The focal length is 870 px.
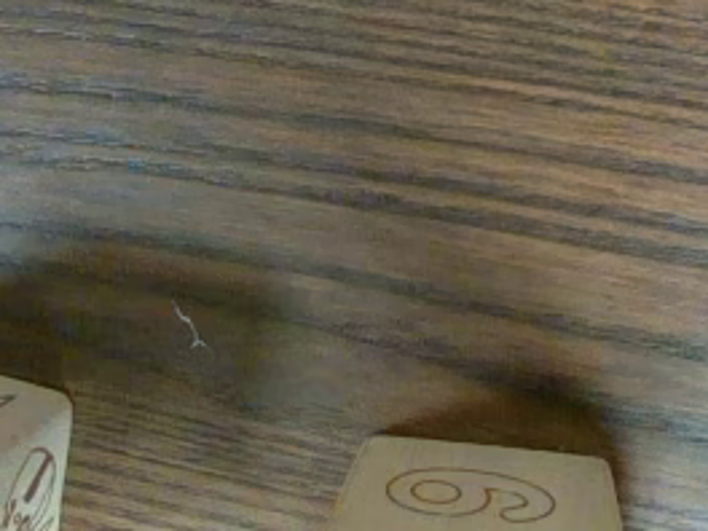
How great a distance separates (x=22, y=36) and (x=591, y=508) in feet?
0.27

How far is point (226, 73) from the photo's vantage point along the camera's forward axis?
0.10m

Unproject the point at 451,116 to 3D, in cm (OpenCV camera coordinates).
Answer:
(1.1, -1.7, 9.7)

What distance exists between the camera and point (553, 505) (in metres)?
0.09

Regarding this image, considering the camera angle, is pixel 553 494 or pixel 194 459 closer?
pixel 553 494

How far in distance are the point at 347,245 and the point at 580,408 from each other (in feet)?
0.11

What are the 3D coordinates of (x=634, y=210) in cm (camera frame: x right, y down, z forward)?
(3.1, -0.6, 9.5)

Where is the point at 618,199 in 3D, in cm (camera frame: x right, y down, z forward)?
(3.0, -0.7, 9.6)

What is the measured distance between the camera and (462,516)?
3.38 inches

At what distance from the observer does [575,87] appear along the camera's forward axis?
0.09m

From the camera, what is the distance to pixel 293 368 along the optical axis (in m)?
0.11

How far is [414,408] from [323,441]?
0.01 meters

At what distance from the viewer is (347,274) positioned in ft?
0.34

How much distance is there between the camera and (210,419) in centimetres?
11.0

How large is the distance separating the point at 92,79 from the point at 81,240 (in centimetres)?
1.9

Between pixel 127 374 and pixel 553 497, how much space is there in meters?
0.06

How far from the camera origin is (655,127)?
0.09 m

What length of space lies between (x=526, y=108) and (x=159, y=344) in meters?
0.05

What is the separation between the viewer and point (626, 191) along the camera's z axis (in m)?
0.10
